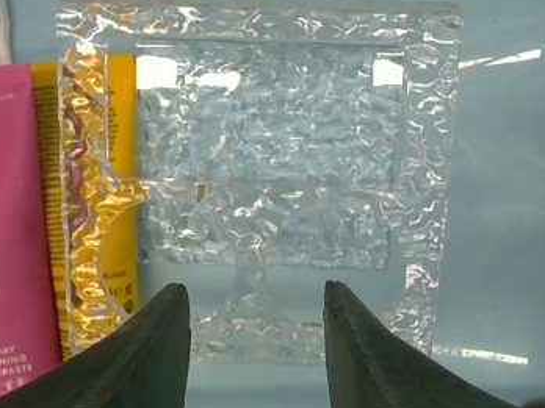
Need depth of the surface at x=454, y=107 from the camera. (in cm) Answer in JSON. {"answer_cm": 23.6}
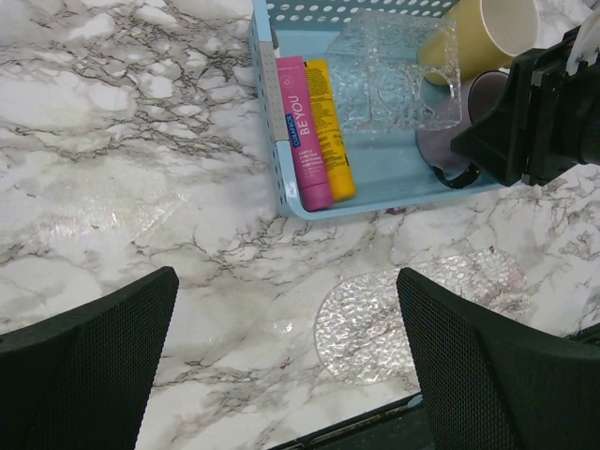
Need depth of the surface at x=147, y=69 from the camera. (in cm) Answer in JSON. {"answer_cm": 33.6}
